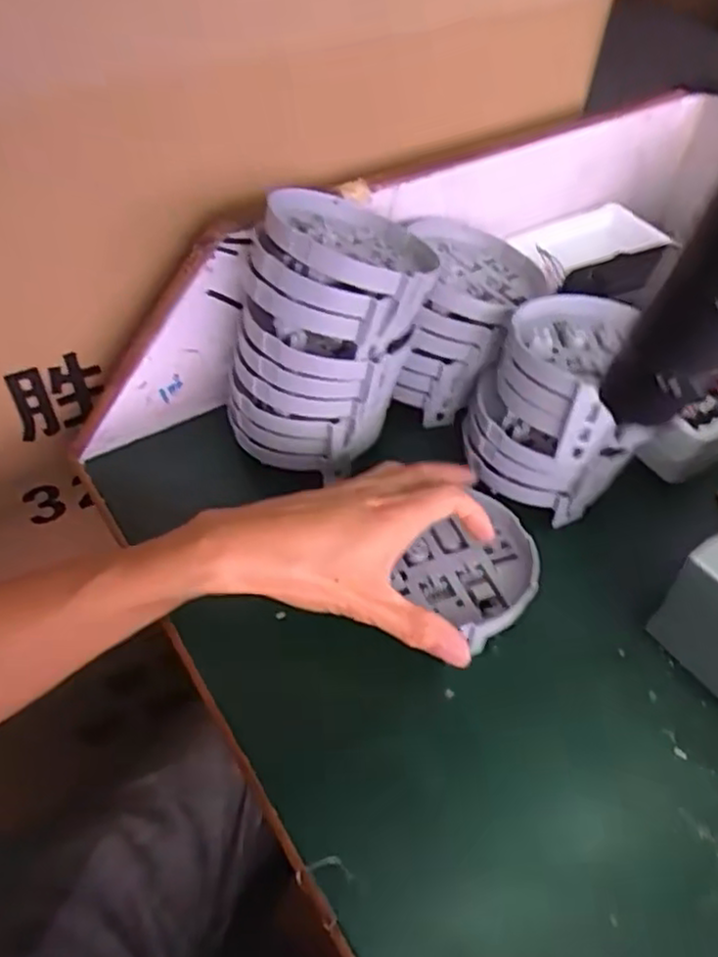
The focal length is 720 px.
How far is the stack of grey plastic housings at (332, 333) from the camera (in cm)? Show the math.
Endpoints: (362, 207), (268, 466)
Real size ≈ 17.5 cm
Size in pixels = sqrt((362 - 268)^2 + (466 - 207)^2) = 276 px
Depth = focal length * real size / size in pixels = 720 * 17.5 / 276 = 45.7 cm
